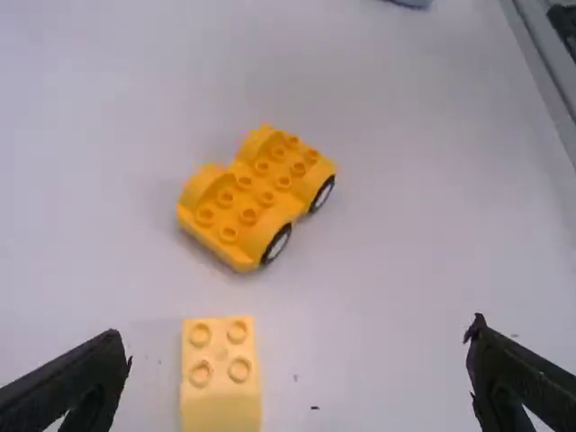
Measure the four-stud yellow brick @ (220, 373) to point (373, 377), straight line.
~0.079 metres

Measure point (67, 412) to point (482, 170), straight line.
~0.306 metres

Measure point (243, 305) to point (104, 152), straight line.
~0.133 metres

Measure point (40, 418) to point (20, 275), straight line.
~0.137 metres

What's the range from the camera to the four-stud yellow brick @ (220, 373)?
0.145 metres.

